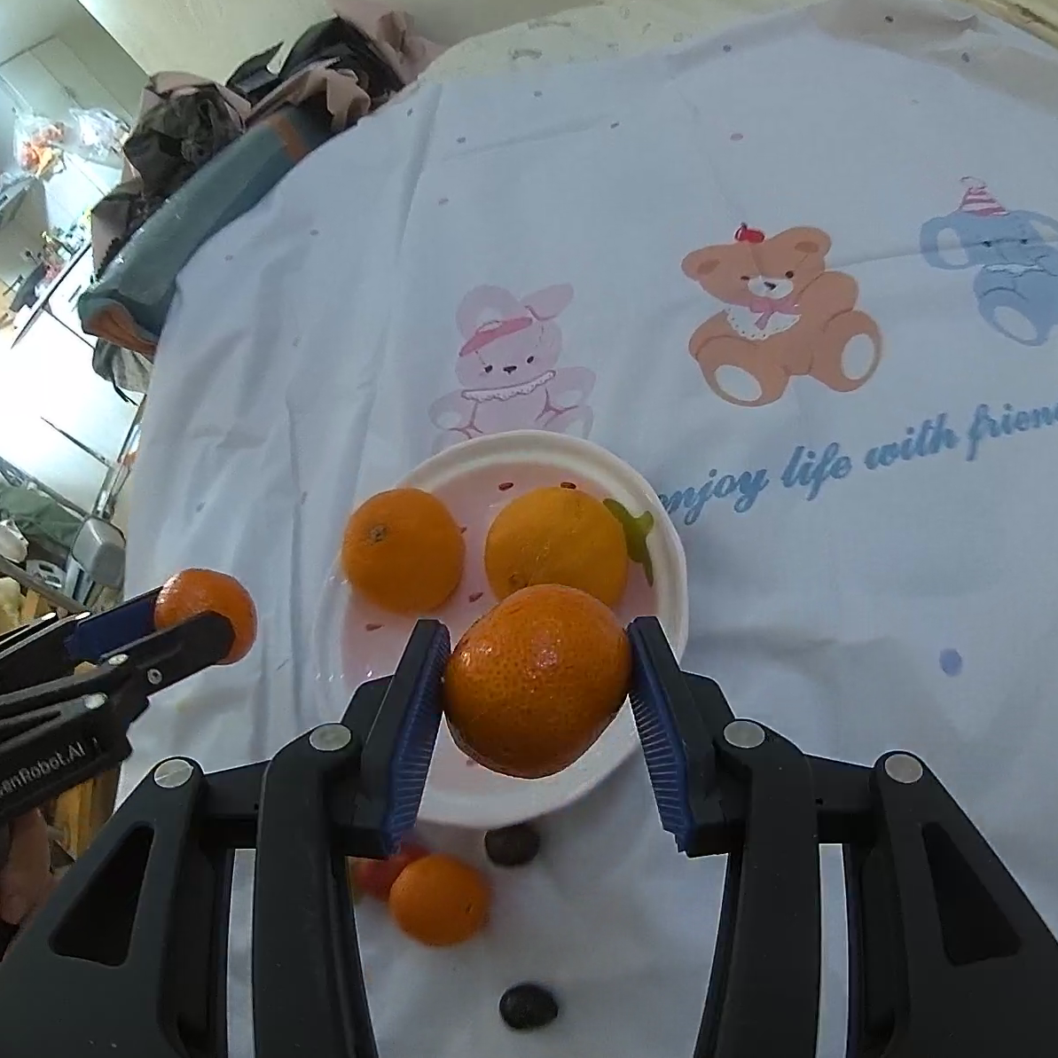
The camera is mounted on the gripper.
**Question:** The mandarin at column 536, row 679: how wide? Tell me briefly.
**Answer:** My estimate is 3 centimetres.

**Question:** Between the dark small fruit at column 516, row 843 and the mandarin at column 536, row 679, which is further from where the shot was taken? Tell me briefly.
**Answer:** The dark small fruit sits farther back.

